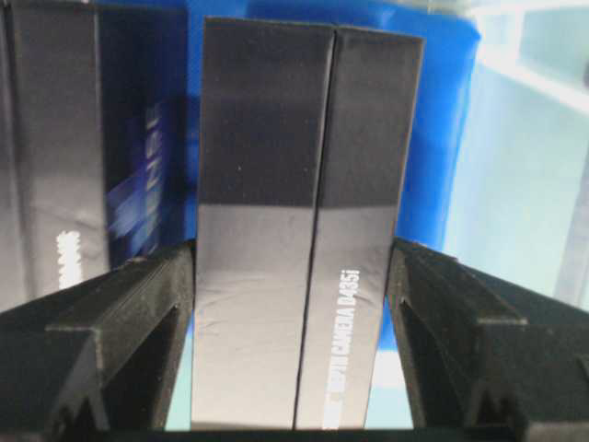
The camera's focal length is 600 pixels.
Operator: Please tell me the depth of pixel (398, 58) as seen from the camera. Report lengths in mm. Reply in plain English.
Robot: The estimated depth of pixel (398, 58) from the camera is 127 mm.
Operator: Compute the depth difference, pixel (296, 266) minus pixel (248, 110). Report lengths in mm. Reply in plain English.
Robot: How much farther pixel (296, 266) is than pixel (248, 110) from the camera: 20 mm.
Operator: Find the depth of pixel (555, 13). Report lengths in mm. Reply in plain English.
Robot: The z-distance from the camera to pixel (555, 13) is 143 mm.
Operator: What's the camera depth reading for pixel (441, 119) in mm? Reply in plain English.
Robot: The estimated depth of pixel (441, 119) from the camera is 206 mm.
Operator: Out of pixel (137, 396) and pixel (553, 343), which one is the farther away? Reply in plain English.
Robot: Of pixel (137, 396) and pixel (553, 343), the more remote from the camera is pixel (137, 396).
